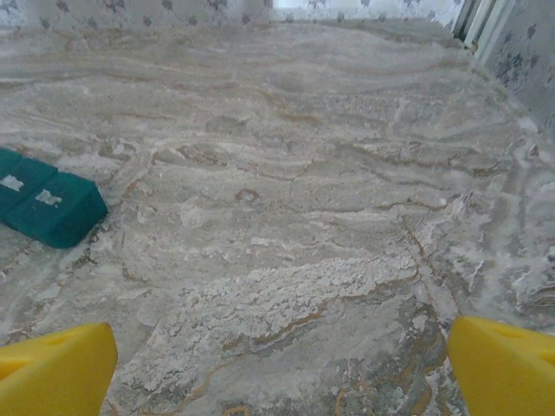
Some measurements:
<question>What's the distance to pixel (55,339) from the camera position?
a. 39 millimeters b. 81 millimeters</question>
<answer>b</answer>
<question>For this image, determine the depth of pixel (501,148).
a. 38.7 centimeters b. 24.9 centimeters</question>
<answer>b</answer>
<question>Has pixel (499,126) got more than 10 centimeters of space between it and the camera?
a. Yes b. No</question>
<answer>a</answer>
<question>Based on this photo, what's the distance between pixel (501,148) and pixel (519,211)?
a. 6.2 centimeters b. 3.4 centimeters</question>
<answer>a</answer>
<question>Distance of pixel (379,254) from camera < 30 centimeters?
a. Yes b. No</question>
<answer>a</answer>
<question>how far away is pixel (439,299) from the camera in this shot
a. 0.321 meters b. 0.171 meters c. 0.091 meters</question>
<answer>b</answer>
